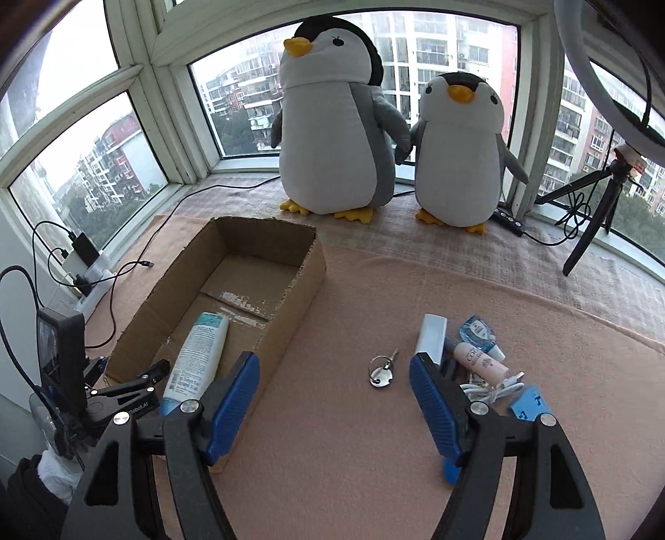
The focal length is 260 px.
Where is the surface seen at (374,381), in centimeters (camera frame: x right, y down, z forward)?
(3.7, 8.4, 22.1)

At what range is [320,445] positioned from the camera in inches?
7.61

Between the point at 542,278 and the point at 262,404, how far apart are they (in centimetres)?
36.9

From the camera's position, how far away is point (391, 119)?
264mm

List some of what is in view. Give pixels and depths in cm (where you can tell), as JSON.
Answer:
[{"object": "pink bottle", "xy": [480, 359], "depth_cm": 18.6}, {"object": "peach cloth", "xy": [353, 436], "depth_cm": 19.5}, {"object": "cardboard box", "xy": [291, 291], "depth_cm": 21.9}, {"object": "white tube", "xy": [195, 362], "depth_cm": 21.8}, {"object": "key ring", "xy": [381, 371]}, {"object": "tripod", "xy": [605, 208]}]

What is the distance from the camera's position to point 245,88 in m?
0.39

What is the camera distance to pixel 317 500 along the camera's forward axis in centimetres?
16.2

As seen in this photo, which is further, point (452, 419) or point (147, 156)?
point (147, 156)

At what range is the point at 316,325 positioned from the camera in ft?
0.87

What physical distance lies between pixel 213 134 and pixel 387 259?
1.754 ft

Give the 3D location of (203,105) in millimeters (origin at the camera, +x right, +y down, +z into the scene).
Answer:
(-308, -431, 431)

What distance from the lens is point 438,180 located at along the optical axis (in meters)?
0.28

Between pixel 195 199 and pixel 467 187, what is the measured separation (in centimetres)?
53.8

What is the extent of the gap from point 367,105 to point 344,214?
162 mm

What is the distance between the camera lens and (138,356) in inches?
9.26

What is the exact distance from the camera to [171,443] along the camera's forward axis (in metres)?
0.05

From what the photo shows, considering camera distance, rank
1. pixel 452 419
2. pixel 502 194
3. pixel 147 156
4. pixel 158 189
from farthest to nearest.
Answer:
pixel 158 189 → pixel 147 156 → pixel 502 194 → pixel 452 419

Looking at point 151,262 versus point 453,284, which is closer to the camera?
point 453,284
